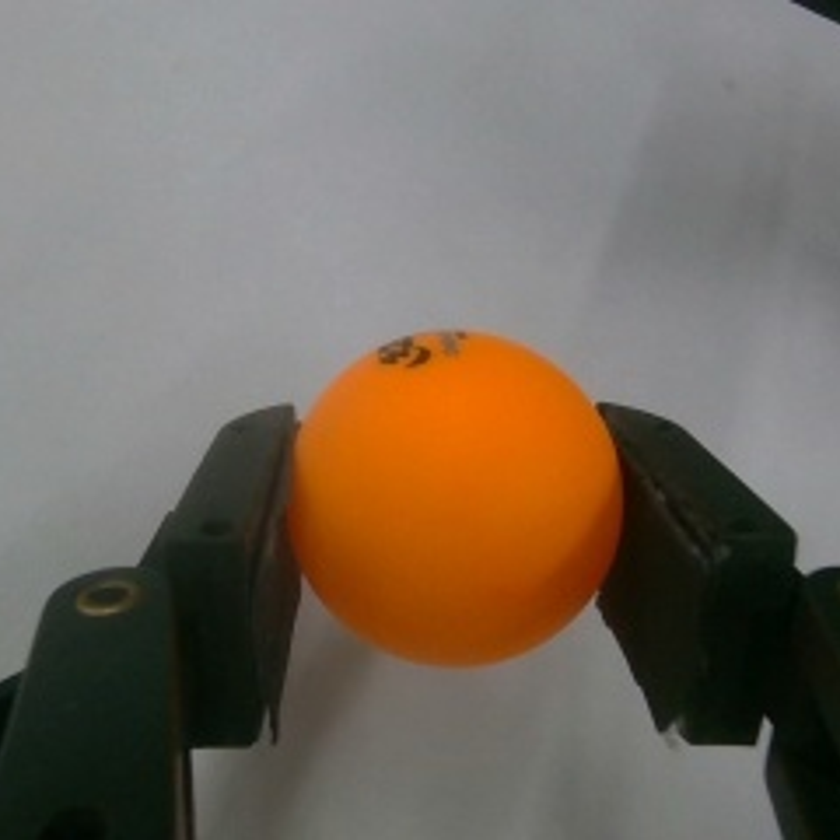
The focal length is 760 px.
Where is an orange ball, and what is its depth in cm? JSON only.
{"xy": [456, 502], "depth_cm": 6.7}
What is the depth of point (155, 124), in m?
0.197
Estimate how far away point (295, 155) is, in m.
0.201
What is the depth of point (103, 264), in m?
0.169
